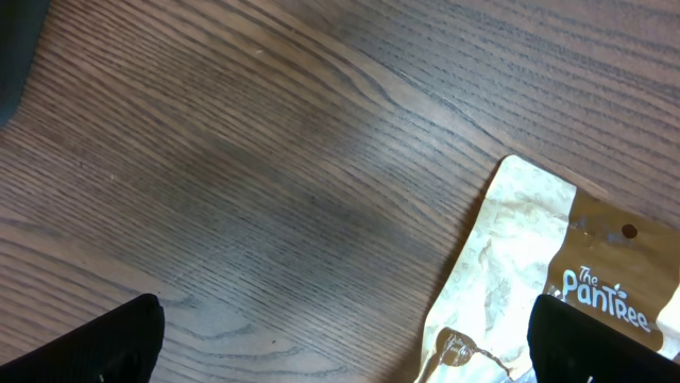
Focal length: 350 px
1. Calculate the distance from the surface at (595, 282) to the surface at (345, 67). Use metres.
approx. 0.173 m
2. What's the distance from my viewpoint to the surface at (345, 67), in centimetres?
approx. 17.6 cm
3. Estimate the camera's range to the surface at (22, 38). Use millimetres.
approx. 168 mm
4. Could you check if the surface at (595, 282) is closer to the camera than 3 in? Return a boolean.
false
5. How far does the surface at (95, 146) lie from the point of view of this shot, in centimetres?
approx. 18.2 cm
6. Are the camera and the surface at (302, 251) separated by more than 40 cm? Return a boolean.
false
